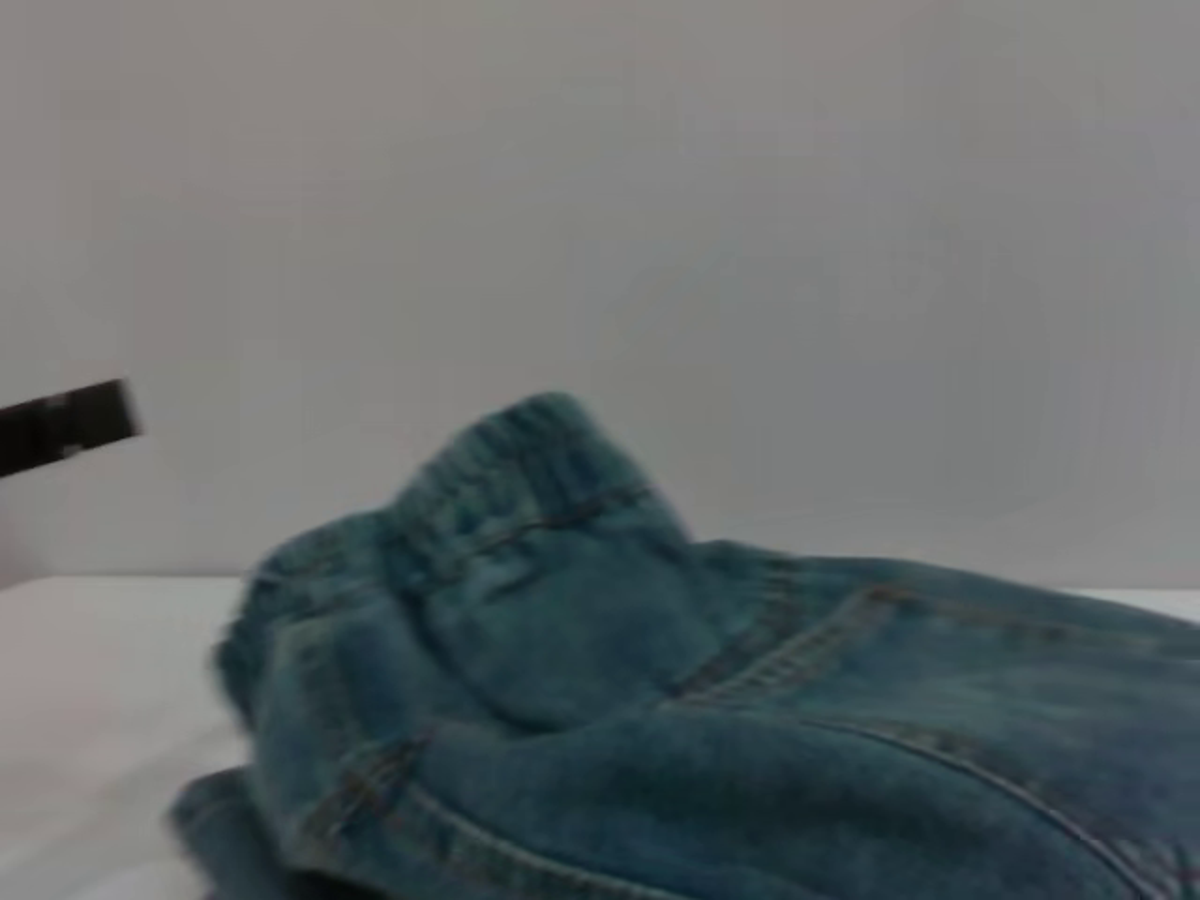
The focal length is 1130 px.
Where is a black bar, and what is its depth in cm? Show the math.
Position in the image: (66, 428)
Opposite edges: (52, 397), (70, 456)
Apparent size = √((70 − 52)² + (456 − 397)²) = 62 px
Actual size ≈ 1.7 cm
Depth = focal length × actual size / apparent size = 1130 × 1.7 / 62 = 31.0 cm
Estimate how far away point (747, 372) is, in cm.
44.6
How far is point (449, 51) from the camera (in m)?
0.462
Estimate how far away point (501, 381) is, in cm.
50.8
